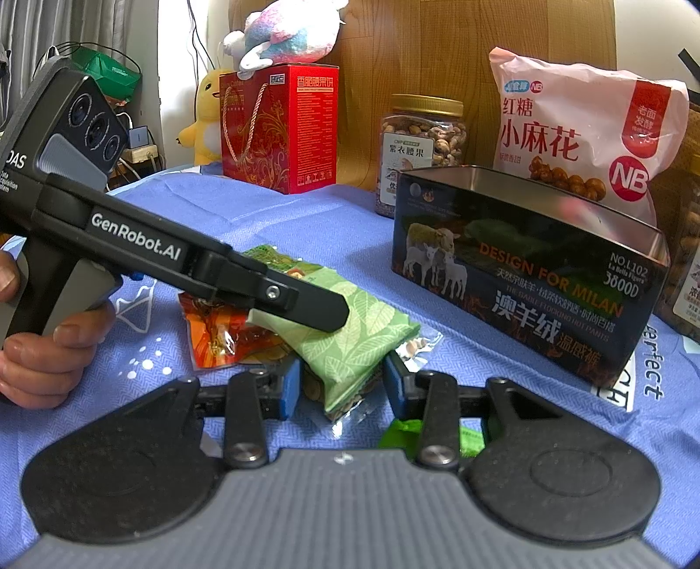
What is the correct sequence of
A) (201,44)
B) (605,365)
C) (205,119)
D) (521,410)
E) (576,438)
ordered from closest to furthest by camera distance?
1. (576,438)
2. (521,410)
3. (605,365)
4. (205,119)
5. (201,44)

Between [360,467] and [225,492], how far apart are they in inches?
1.00

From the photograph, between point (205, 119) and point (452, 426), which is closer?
point (452, 426)

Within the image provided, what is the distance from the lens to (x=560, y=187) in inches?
10.01

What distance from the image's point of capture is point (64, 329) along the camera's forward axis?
0.113 metres

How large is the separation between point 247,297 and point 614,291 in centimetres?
18.2

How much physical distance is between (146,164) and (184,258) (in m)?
0.803

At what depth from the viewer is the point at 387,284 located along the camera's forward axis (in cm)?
25.5

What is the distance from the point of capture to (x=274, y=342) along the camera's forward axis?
18.2cm

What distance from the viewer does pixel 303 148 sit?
443 millimetres

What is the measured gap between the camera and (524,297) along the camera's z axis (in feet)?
0.590

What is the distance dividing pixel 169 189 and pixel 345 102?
1.060 ft

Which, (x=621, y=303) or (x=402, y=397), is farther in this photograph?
(x=621, y=303)

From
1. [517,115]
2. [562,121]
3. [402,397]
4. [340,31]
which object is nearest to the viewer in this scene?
[402,397]

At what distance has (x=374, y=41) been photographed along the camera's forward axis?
0.397 metres

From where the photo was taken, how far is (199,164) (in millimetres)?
589

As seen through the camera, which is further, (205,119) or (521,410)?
(205,119)

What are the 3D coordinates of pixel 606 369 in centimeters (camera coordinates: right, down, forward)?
(15.7, 5.2, 14.1)

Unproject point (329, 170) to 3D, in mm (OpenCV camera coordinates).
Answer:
(-21, -177, 502)

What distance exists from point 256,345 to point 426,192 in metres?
0.153

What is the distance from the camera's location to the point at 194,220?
0.353 meters

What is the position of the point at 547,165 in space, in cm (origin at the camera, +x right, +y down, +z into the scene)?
(20.2, -11.4, 26.0)

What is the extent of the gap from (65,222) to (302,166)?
1.320 feet
